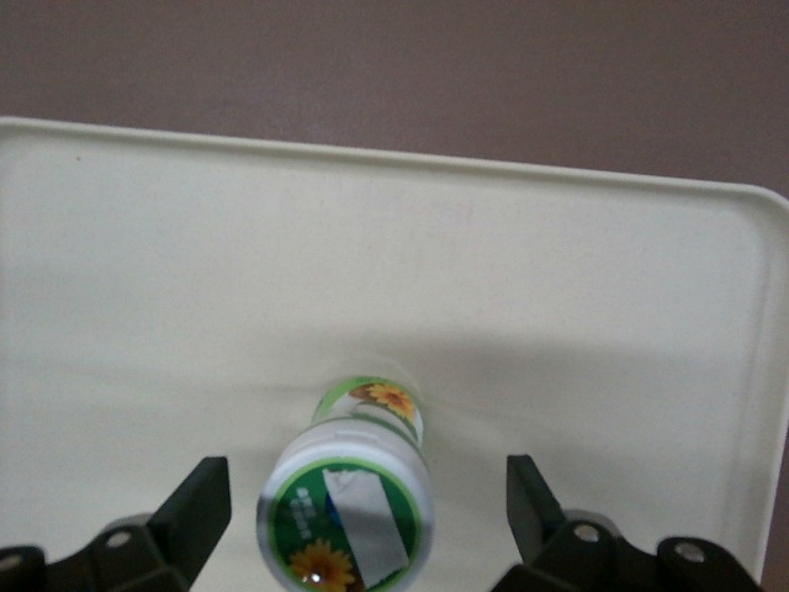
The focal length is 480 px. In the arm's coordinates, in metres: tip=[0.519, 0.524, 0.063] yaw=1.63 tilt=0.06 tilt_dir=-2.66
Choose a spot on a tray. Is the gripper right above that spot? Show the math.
Tray: pixel (584, 321)
Where the gripper would land: (370, 459)
Offset right in the picture ≈ 0.094 m
Offset up in the picture ≈ 0.034 m
Picture right, in the arm's axes = (cos(yaw), sin(yaw)) = (cos(1.63), sin(1.63)) = (-0.059, 0.998)
Picture up, in the arm's axes = (-sin(yaw), cos(yaw)) = (-0.998, -0.059)
Move = offset right · picture right + offset up · picture up = 0.094 · (-0.059, 0.998) + 0.034 · (-0.998, -0.059) = (-0.039, 0.092) m
New position = tip + move = (0.519, 0.524) + (-0.039, 0.092) = (0.480, 0.616) m
Distance to move = √((-0.039)² + 0.092²) = 0.100 m
Lined up (within 0.02 m)? 0.100 ≥ 0.02, so no
